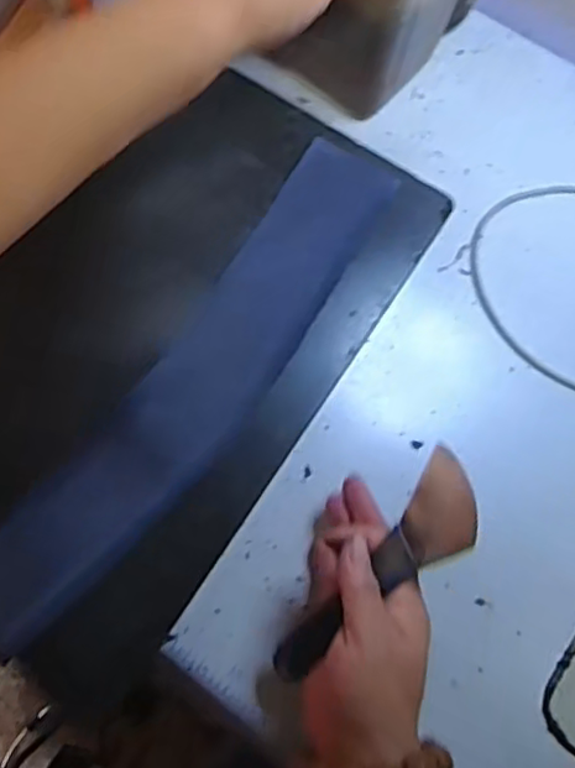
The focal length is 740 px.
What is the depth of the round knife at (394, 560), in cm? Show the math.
Edge pixels: (461, 465), (288, 681)
True span across the line of sight ~ 14.8 cm
Apparent span = sqrt((461 - 288)**2 + (681 - 465)**2) = 277 px
Depth = focal length * true span / apparent span = 740 * 14.8 / 277 = 39.5 cm
